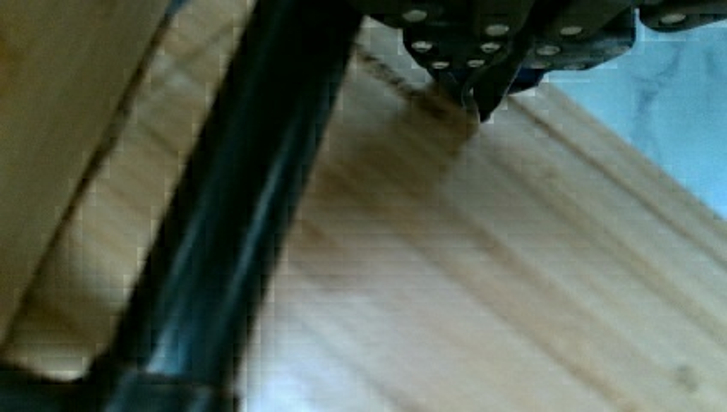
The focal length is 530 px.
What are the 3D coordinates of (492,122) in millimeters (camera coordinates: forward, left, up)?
(194, -45, 29)

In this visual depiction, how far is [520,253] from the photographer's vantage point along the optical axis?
0.598 feet

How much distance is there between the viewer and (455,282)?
0.18 meters

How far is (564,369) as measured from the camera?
0.572 ft

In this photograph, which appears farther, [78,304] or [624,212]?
[624,212]

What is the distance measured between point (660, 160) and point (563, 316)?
0.312ft

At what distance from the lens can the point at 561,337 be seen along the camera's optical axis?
0.18 metres

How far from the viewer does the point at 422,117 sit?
190 mm

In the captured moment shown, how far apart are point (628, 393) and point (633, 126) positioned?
11.4 centimetres

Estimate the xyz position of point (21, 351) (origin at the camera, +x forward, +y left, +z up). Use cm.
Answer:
(14.2, 9.4, -4.0)

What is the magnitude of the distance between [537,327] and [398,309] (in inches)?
1.87

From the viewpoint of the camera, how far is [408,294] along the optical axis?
0.17 meters

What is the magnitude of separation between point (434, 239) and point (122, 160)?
10.1cm

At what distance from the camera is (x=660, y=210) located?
19.7 centimetres

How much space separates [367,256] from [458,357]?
43 millimetres

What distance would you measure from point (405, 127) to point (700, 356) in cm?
13.0

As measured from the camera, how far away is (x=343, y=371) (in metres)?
0.16

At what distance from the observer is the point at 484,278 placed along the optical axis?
17.8 cm

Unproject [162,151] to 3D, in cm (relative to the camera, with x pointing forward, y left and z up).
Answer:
(16.2, 6.4, 1.5)
